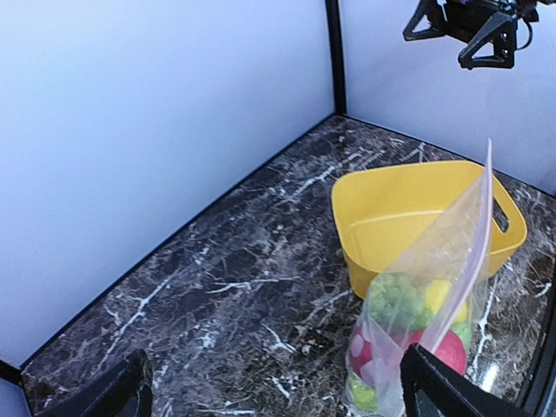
Work out how far the surface at x=289, y=112 is from the camera's viewpoint. In centimetres, please.

78.3 centimeters from the camera.

Please tell me whether the surface at x=328, y=16 or the surface at x=307, y=336 is farther from the camera.

The surface at x=328, y=16 lies farther out.

What distance is there between the surface at x=88, y=342 and the surface at x=289, y=112, in centimetres?

Just about 73.6 centimeters.

how much further back is the surface at x=299, y=102 compared to the surface at x=88, y=342
In centimetres, please.

It's 32.7 centimeters deeper.

The surface at x=307, y=336 and the surface at x=310, y=320: distance, in centimetres?

Around 2.9 centimeters, point to point.

what's the real distance the surface at x=530, y=234 to the surface at x=299, y=102
In centimetres, please.

It comes to 67.0 centimeters.

How far from the camera would you say the surface at x=530, y=234 is, in centimetres?

Depth: 45.5 centimeters.

